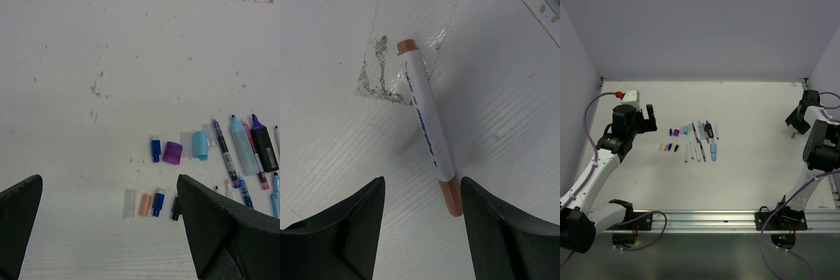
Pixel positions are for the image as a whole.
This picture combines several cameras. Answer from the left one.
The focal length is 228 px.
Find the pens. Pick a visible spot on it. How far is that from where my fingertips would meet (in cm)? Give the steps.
Where the fingertips would meet: at (112, 179), depth ≈ 14.8 cm
Pens: at (244, 154), depth ≈ 35.9 cm
Ahead = object depth − fingertip depth = 35.9 − 14.8 = 21.1 cm
Right of the fingertips ≈ 19.7 cm
Down from the fingertips ≈ -0.4 cm
Total distance = √(ahead² + right² + down²) = √(21.1² + 19.7² + (-0.4)²) = 28.9 cm
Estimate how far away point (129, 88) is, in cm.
37.6
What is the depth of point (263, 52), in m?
0.429
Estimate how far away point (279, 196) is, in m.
0.351
